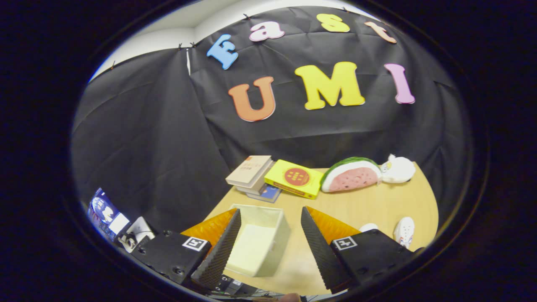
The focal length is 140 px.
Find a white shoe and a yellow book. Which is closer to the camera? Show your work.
White shoe: pixel (368, 227), depth ≈ 32.1 cm
Yellow book: pixel (290, 176), depth ≈ 63.5 cm
Depths: 32.1 < 63.5
Closer to the camera: white shoe
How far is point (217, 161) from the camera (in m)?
1.046
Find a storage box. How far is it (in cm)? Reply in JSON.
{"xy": [260, 244], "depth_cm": 39.6}
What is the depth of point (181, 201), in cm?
75.8
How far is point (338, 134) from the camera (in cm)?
73.6
